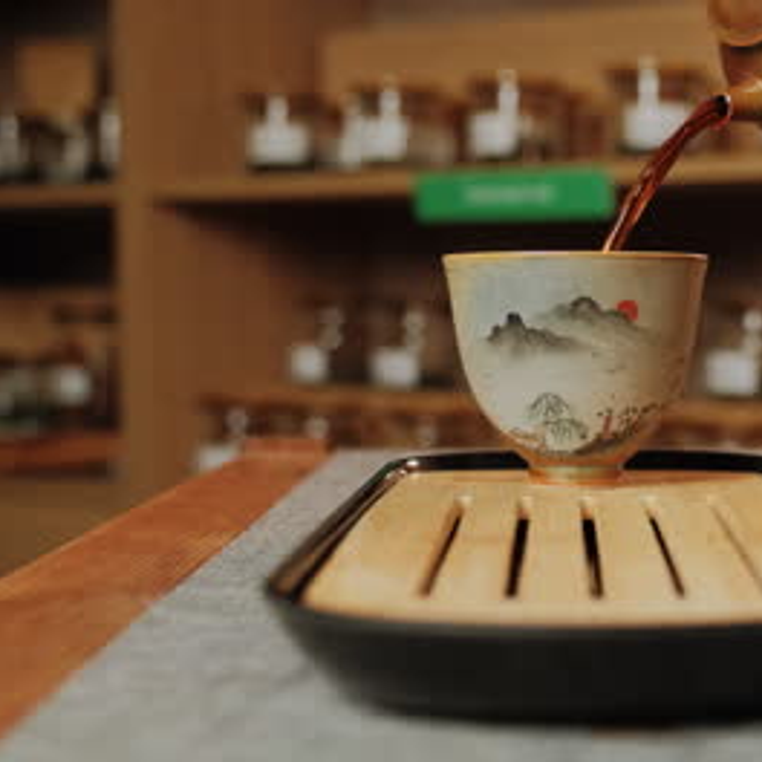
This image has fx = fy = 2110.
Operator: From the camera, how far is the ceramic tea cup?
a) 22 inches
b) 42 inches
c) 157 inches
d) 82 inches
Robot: a)
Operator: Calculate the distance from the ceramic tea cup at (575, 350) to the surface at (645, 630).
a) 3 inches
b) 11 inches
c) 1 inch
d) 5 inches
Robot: d)
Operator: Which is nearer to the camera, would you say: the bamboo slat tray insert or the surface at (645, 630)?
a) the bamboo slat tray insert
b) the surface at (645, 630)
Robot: b)
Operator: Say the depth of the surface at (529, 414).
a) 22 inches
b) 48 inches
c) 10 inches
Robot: a)
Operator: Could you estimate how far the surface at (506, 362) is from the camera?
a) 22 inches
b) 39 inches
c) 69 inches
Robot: a)
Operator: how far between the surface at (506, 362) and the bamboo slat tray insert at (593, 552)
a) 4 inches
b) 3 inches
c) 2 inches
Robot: b)
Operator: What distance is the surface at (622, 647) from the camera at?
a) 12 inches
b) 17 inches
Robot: b)
